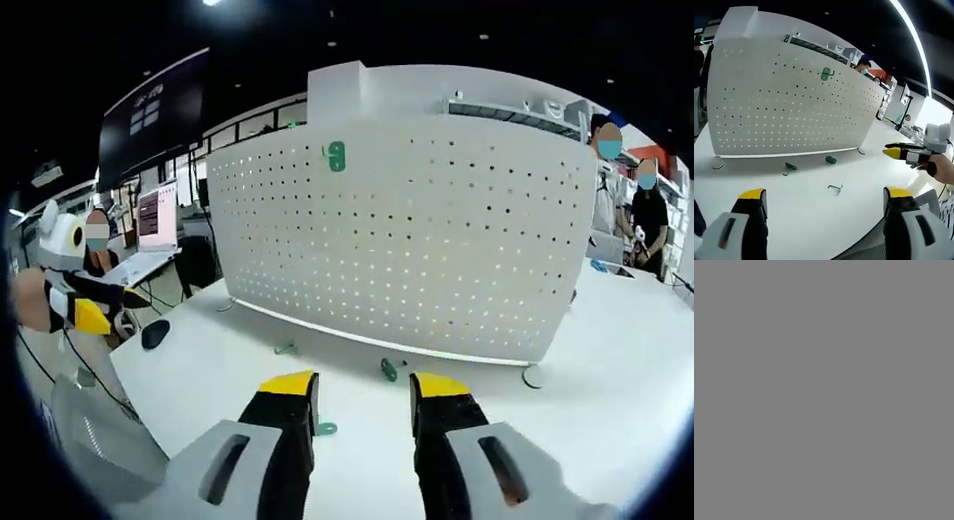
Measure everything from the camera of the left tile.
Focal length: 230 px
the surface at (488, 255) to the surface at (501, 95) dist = 2920 millimetres
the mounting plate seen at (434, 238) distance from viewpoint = 292 millimetres
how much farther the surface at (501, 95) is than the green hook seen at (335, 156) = 1471 millimetres
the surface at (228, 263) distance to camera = 482 millimetres
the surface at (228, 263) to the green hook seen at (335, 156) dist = 369 millimetres
